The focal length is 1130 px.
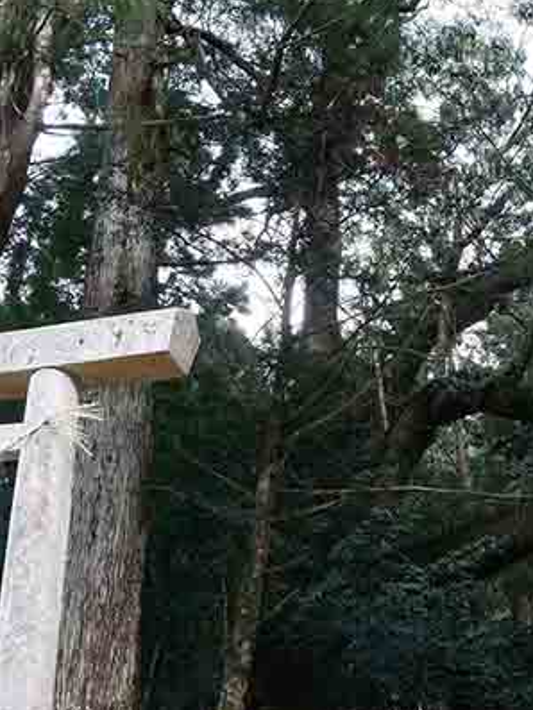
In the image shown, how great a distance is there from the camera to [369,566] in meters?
8.17

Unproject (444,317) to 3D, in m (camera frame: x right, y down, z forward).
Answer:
(1.28, -0.27, 8.03)

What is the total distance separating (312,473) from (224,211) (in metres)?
2.10

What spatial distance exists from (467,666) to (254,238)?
356 cm

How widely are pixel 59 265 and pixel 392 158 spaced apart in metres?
3.14

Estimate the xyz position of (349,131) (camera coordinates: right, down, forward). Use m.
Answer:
(0.56, -1.50, 7.45)

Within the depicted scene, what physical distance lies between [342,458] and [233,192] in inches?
85.9

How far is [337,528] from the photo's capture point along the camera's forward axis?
839cm

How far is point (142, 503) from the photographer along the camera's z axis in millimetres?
6322

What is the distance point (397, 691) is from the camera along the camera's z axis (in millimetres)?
8874

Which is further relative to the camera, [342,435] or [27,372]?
[342,435]

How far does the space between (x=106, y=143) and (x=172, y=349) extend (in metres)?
3.65

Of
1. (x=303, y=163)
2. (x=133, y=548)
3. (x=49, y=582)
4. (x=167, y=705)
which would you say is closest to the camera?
(x=49, y=582)

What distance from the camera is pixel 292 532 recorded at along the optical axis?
8.42m

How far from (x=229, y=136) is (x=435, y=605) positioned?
368 cm

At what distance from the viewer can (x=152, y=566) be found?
868 cm

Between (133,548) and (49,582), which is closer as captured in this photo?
(49,582)

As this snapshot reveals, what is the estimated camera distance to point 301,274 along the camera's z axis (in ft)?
25.4

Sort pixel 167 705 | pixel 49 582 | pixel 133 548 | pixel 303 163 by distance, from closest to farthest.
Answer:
pixel 49 582 < pixel 133 548 < pixel 303 163 < pixel 167 705

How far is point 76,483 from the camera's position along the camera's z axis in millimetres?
6189

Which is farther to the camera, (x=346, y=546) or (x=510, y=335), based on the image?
(x=510, y=335)

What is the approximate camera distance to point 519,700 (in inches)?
354

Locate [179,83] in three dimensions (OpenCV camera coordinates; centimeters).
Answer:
(-64, -199, 817)
